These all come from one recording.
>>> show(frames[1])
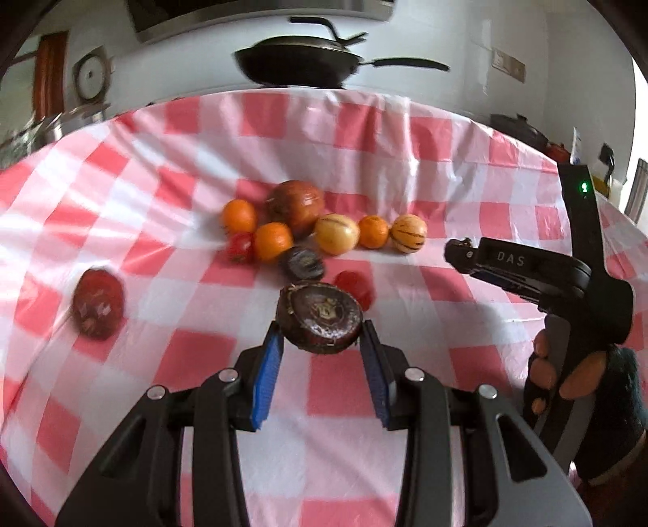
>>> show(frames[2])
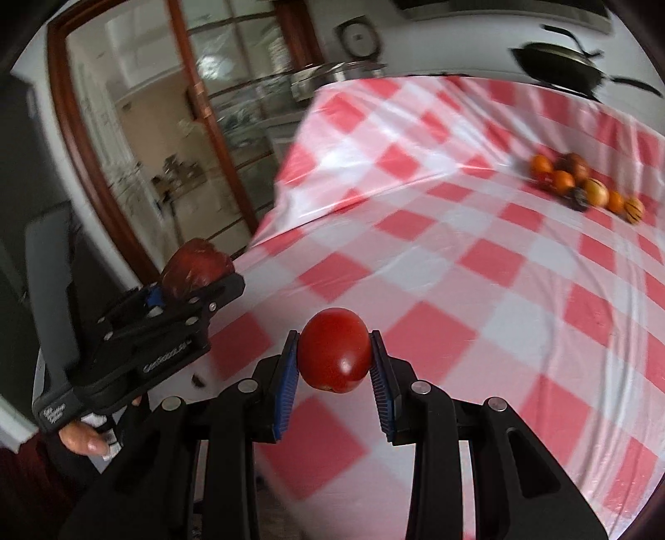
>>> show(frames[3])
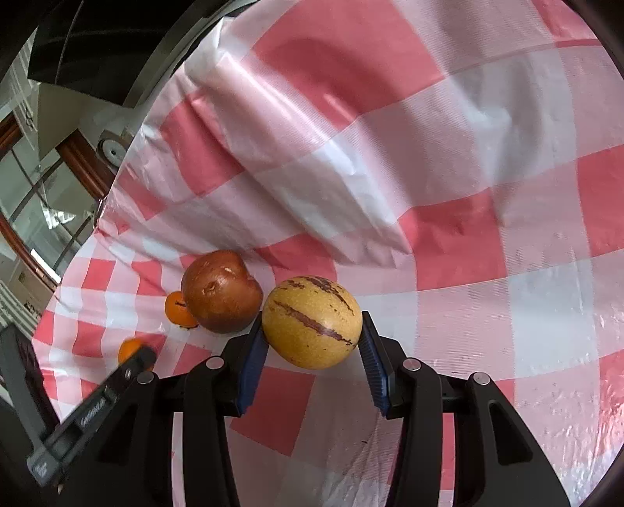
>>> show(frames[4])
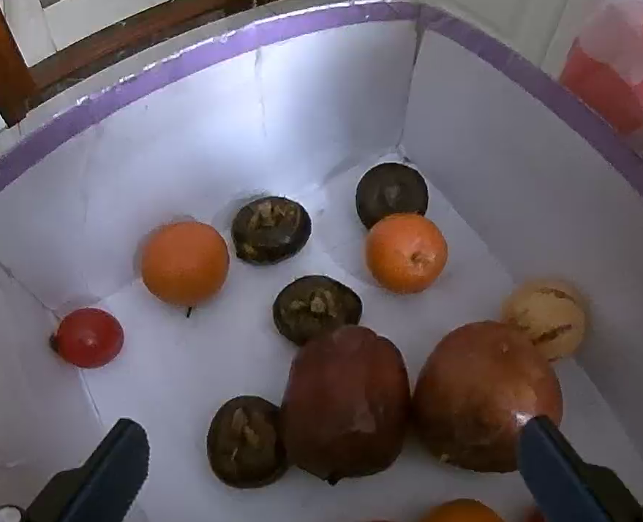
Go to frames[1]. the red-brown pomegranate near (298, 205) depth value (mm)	254
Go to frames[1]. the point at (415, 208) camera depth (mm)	311
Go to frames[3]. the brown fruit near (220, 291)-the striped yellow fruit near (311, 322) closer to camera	striped yellow fruit
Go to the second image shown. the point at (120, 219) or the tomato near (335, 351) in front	tomato near (335, 351)
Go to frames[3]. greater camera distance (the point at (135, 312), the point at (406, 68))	point at (135, 312)
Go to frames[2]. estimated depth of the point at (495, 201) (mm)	289
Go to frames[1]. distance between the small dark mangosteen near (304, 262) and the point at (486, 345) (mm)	184
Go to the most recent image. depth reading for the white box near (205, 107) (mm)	194
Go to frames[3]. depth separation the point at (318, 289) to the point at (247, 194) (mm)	30
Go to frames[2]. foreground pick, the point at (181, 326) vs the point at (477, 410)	point at (477, 410)
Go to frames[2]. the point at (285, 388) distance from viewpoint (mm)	82
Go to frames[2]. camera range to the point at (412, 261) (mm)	239
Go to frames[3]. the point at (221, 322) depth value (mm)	168
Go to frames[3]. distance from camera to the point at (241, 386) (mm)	67
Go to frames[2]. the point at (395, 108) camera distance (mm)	322
